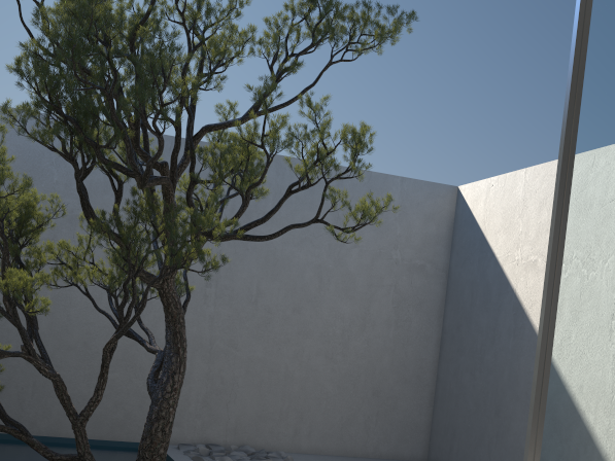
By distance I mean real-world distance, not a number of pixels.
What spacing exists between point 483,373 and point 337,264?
173cm

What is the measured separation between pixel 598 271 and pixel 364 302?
6.07 meters

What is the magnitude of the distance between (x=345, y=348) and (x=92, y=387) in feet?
7.84

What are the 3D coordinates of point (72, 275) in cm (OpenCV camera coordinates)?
(-148, 28, 578)

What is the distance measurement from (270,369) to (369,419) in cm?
112

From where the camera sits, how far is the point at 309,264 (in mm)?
8619

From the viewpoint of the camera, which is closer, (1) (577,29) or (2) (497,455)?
(1) (577,29)

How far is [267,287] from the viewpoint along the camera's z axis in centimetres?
848

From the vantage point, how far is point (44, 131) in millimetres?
4293

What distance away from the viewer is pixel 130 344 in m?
8.05

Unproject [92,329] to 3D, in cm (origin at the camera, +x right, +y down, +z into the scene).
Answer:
(-189, 87, 796)

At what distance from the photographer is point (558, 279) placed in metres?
2.67

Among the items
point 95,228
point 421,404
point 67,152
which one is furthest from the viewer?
point 421,404

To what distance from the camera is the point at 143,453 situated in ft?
16.6

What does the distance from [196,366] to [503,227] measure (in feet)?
9.93

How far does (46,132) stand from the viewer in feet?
14.1

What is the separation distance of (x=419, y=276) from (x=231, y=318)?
1937 millimetres

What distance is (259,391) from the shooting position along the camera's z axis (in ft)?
27.5

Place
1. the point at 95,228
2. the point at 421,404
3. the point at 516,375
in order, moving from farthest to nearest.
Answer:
1. the point at 421,404
2. the point at 516,375
3. the point at 95,228

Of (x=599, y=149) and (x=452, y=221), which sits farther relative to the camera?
(x=452, y=221)

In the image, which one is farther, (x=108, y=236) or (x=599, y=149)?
(x=108, y=236)

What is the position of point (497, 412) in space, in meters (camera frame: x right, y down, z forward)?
(1.64, 1.56, 7.74)

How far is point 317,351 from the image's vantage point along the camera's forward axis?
8.58 metres
